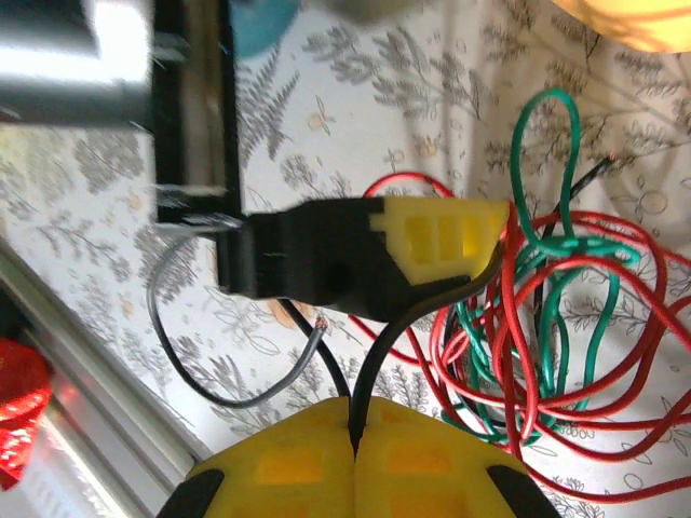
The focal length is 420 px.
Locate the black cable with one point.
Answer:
[376, 348]

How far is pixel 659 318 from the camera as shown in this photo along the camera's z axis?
14.6cm

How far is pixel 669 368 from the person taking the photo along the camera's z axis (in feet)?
0.528

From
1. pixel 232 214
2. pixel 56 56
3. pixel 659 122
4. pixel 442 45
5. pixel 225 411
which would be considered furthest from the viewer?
pixel 225 411

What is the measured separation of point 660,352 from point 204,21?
0.618 feet

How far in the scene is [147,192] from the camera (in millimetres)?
279

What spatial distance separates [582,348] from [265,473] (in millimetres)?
155

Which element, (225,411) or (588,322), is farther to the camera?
(225,411)

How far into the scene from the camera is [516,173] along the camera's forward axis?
0.168 meters

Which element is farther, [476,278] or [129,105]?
[476,278]

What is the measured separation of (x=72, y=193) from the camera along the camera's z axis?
31.2 cm

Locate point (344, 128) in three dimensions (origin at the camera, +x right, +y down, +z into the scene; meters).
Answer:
(-0.002, -0.067, 0.219)

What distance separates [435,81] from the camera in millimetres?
199

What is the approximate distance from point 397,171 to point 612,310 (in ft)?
0.362

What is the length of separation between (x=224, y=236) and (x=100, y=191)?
0.791ft

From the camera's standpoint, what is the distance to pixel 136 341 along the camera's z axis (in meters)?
0.282

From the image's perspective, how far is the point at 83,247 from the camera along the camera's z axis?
1.004 feet

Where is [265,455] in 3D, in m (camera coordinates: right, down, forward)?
(-0.014, 0.032, 0.069)
